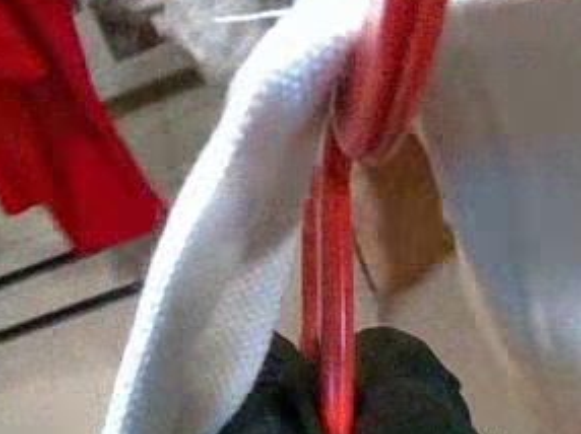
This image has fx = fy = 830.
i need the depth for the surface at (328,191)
about 0.076 meters
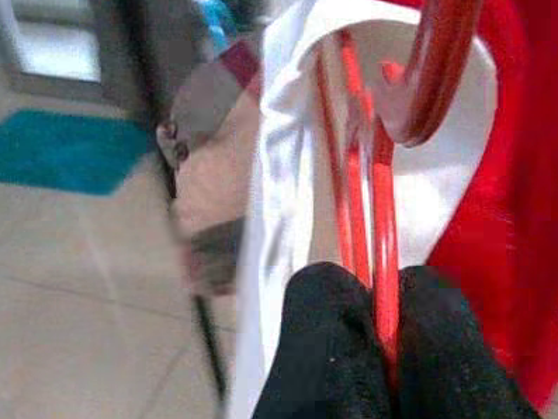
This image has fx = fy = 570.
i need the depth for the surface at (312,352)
about 0.067 meters
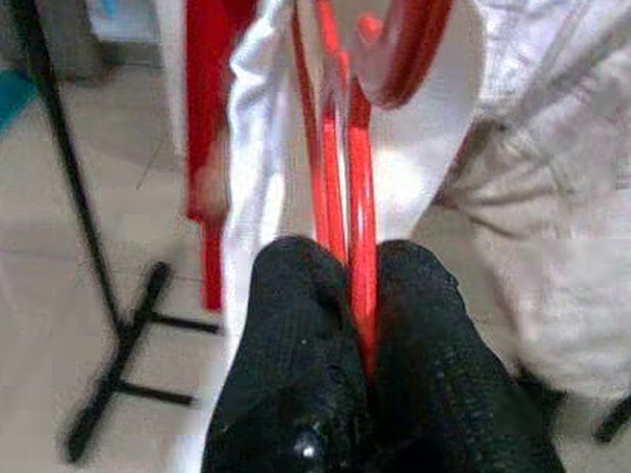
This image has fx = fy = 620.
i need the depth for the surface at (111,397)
about 0.927 meters
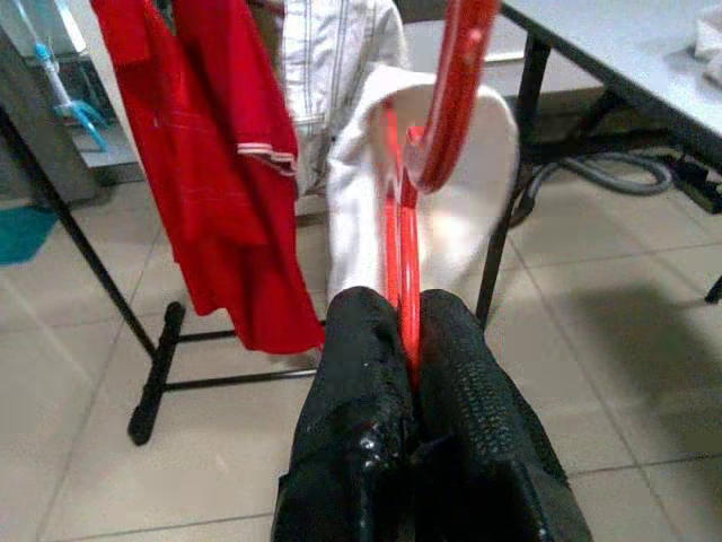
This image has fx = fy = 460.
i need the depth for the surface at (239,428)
about 0.920 meters
